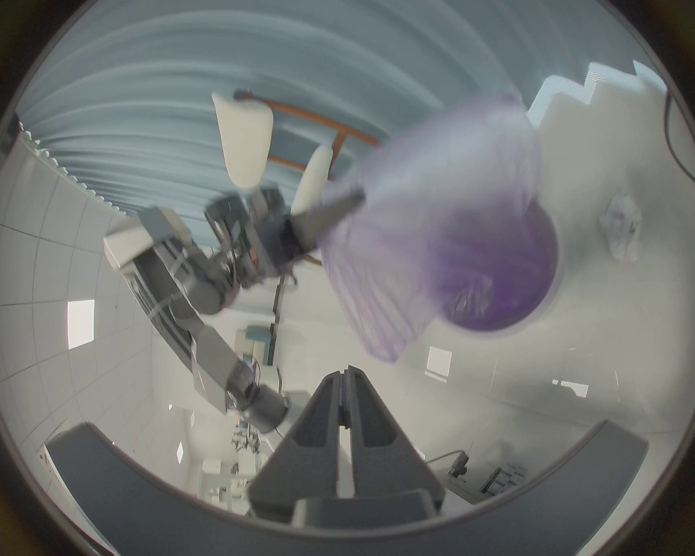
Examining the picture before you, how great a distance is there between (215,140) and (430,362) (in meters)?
1.160

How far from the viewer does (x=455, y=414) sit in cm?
34.2

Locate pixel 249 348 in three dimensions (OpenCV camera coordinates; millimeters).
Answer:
(-1944, 1400, 3382)

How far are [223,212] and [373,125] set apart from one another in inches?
22.61

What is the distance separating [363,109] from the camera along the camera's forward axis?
0.458m

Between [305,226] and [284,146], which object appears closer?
[305,226]

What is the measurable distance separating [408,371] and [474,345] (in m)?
0.209

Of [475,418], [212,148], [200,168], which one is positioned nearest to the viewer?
[475,418]

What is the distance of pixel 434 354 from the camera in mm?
445

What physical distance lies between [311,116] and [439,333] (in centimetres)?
71.7

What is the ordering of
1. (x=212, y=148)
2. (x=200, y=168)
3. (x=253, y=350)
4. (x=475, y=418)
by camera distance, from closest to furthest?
(x=475, y=418)
(x=212, y=148)
(x=200, y=168)
(x=253, y=350)

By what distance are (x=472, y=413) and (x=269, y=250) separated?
1.646ft

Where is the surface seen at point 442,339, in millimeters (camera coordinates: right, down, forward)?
(247, 157, 440)

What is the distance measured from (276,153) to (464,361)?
0.995 metres

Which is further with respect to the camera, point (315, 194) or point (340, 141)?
point (340, 141)

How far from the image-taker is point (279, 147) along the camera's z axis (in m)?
0.663

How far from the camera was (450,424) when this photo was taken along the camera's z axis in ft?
1.126

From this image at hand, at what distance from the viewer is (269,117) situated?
1.474 feet

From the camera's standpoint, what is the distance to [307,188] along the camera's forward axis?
445 millimetres

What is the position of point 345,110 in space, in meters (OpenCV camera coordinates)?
(-0.003, -0.512, 0.455)

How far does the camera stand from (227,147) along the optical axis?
0.557 metres

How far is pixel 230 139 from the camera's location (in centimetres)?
52.0

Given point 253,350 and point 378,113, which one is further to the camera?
point 253,350
